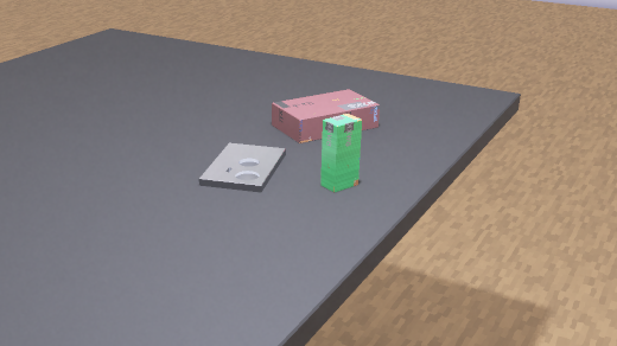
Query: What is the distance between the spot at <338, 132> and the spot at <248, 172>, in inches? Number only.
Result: 5
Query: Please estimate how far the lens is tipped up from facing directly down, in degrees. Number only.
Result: 66
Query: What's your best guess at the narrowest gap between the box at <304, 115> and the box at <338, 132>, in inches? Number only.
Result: 5
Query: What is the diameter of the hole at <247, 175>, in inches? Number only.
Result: 1
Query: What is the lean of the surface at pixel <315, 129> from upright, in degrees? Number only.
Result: 0
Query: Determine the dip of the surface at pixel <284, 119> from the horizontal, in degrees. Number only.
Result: 89
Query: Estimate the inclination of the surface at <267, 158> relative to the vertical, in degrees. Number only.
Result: 90
